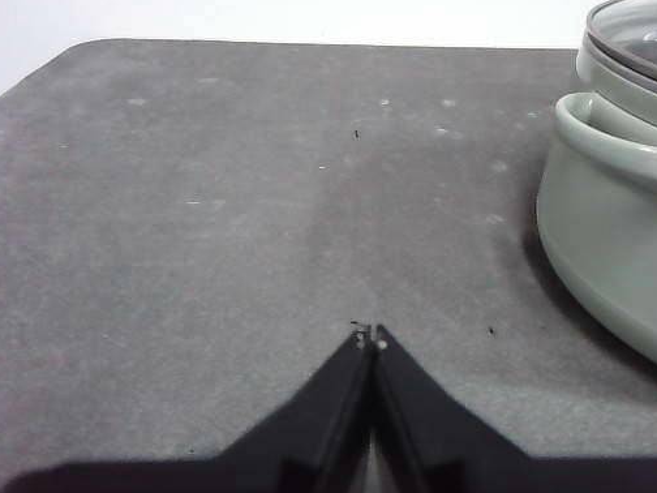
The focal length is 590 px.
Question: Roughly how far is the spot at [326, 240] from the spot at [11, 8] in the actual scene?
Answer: About 574 millimetres.

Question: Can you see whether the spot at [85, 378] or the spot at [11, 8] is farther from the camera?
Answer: The spot at [11, 8] is the farther one.

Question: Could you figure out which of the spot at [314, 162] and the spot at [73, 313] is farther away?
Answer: My answer is the spot at [314, 162].

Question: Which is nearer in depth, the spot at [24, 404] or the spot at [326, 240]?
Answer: The closer one is the spot at [24, 404].

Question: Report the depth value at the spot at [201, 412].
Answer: Maybe 267 millimetres.

